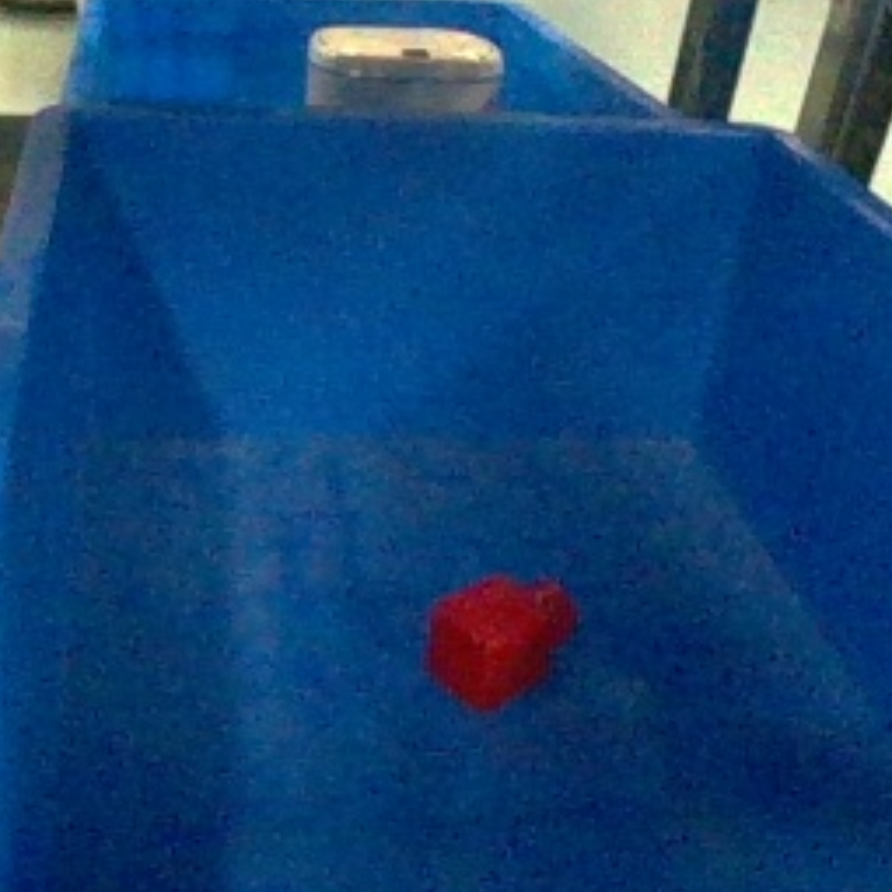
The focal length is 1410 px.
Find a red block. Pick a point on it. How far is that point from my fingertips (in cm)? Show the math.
Where the fingertips would meet: pixel (396, 613), depth: about 10.1 cm
Red block: pixel (501, 627), depth: about 52.8 cm
Forward = object depth - fingertip depth = 52.8 - 10.1 = 42.7 cm
Right of the fingertips: about 7.8 cm
Down from the fingertips: about 10.2 cm
Straight-line distance = sqrt(forward^2 + right^2 + down^2) = sqrt(42.7^2 + 7.8^2 + 10.2^2) = 44.6 cm
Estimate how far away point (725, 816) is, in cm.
49.4
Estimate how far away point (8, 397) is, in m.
0.388
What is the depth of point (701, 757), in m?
0.518
